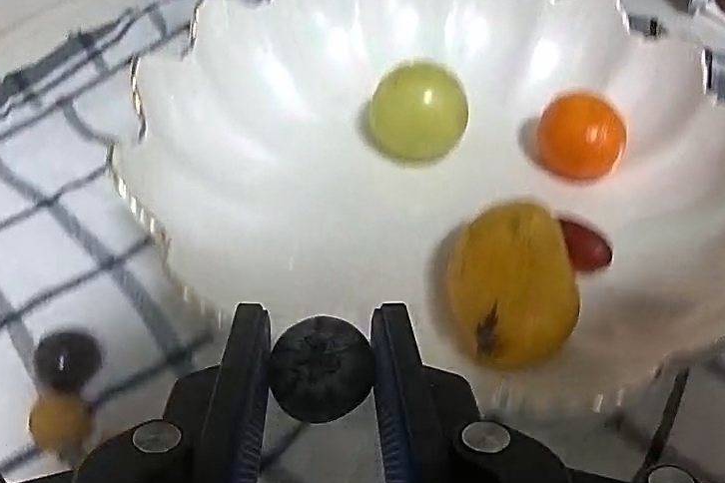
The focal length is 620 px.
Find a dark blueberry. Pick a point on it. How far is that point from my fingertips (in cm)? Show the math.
Where the fingertips would meet: pixel (317, 325), depth ≈ 13.1 cm
Dark blueberry: pixel (319, 369), depth ≈ 11.7 cm
Ahead = object depth − fingertip depth = 11.7 − 13.1 = -1.4 cm
Right of the fingertips ≈ 0.0 cm
Down from the fingertips ≈ 0.6 cm
Total distance = √(ahead² + right² + down²) = √((-1.4)² + 0.0² + 0.6²) = 1.5 cm
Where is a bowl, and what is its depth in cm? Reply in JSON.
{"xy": [286, 107], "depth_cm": 32.0}
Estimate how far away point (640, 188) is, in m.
0.28
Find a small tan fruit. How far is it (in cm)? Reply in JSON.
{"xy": [60, 421], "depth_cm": 19.0}
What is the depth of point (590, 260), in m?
0.24
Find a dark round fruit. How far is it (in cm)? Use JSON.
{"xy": [67, 358], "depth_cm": 20.7}
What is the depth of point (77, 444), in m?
0.19
